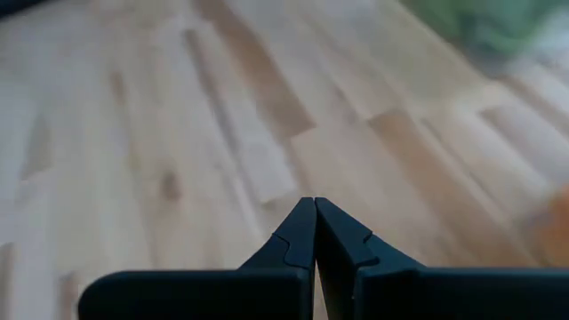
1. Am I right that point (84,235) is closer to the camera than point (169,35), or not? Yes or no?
Yes
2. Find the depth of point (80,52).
0.403 m
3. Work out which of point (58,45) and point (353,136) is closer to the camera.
Point (353,136)
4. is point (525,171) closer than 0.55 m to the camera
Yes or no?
Yes
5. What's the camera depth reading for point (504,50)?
0.266 m
